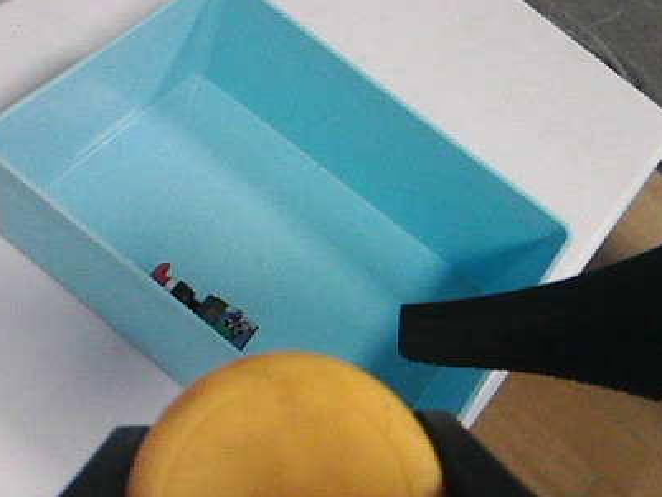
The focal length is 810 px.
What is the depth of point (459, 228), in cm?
61.7
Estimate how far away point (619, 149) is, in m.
0.792
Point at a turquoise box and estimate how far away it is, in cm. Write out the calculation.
Pixel: (218, 147)
Endpoints: (154, 359), (366, 78)
Apparent size = sqrt((366 - 154)^2 + (359 - 78)^2) = 352 px
Actual size ≈ 24.7 cm
Distance from the camera = focal length * actual size / apparent size = 810 * 24.7 / 352 = 56.8 cm
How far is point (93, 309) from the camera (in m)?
0.533
